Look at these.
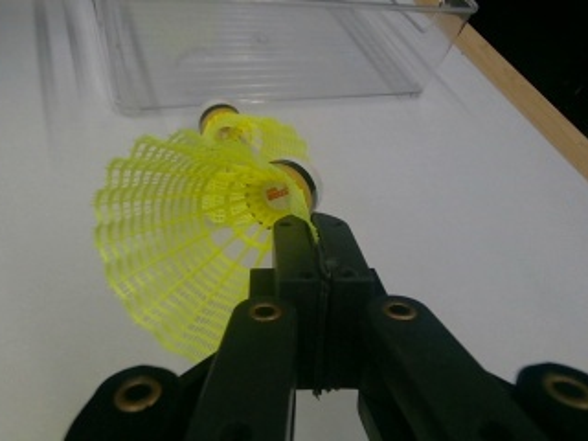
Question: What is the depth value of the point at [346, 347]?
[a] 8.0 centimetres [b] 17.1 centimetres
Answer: [a] 8.0 centimetres

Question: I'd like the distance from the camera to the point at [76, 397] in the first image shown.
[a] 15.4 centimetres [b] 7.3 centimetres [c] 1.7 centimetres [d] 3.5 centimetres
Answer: [a] 15.4 centimetres

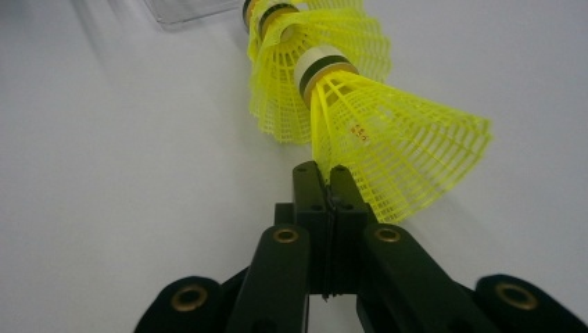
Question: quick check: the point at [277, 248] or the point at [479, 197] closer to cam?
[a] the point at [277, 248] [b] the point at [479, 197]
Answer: [a] the point at [277, 248]

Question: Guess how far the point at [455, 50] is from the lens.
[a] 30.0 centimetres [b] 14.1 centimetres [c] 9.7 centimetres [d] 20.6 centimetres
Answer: [d] 20.6 centimetres

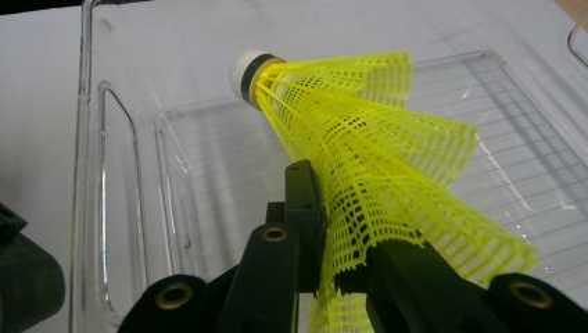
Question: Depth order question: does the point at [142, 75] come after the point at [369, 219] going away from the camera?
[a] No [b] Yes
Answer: [b] Yes

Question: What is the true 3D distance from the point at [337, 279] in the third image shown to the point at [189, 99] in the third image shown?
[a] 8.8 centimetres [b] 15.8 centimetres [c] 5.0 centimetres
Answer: [b] 15.8 centimetres

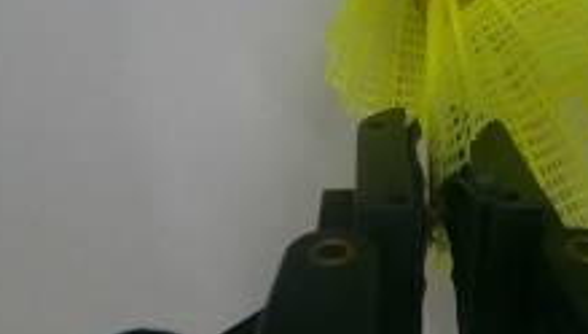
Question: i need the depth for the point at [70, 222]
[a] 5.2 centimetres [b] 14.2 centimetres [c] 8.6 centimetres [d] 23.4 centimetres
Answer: [b] 14.2 centimetres

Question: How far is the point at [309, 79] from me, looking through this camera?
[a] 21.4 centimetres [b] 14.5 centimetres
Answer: [b] 14.5 centimetres

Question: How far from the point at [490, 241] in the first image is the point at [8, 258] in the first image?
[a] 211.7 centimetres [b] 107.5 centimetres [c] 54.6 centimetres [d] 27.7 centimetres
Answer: [d] 27.7 centimetres

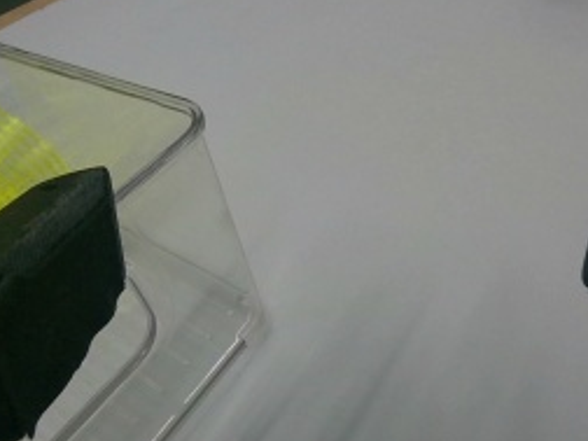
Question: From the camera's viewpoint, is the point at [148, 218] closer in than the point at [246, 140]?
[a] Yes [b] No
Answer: [a] Yes

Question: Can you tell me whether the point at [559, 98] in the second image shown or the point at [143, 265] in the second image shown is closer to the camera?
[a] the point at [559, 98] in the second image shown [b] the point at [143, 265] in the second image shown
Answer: [b] the point at [143, 265] in the second image shown

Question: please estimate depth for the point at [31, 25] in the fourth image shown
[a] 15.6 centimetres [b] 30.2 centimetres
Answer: [a] 15.6 centimetres

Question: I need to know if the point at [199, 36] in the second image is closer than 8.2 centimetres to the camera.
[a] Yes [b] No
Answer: [b] No

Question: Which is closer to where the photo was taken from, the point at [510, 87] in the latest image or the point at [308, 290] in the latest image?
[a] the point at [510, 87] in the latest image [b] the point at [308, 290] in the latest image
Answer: [b] the point at [308, 290] in the latest image

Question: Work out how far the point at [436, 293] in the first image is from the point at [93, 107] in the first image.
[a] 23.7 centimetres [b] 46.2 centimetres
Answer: [a] 23.7 centimetres

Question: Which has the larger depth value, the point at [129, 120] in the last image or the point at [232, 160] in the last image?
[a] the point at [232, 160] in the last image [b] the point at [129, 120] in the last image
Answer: [a] the point at [232, 160] in the last image

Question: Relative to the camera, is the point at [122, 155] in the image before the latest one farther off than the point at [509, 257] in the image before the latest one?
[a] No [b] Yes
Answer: [b] Yes

